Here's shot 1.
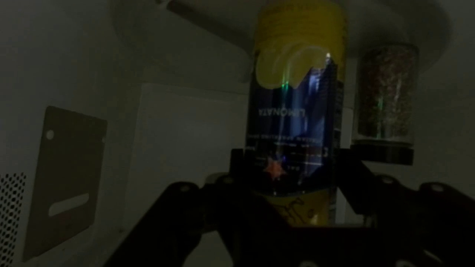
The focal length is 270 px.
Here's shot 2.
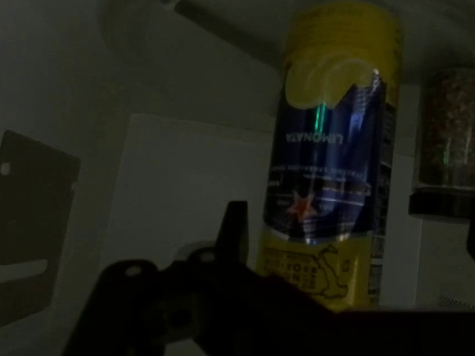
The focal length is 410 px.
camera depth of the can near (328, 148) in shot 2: 16.8 centimeters
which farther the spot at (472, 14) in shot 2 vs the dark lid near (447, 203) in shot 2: the dark lid near (447, 203) in shot 2
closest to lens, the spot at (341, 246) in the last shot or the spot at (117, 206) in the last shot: the spot at (341, 246) in the last shot
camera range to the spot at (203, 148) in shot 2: 46.6 centimeters
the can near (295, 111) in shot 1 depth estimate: 14.3 centimeters
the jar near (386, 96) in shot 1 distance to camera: 19.9 centimeters
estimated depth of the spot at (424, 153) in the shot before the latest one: 28.5 centimeters
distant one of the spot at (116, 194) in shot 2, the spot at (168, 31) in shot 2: the spot at (116, 194) in shot 2
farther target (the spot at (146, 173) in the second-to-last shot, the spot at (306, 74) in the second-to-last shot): the spot at (146, 173) in the second-to-last shot
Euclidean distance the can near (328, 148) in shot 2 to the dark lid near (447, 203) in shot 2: 9.5 centimeters
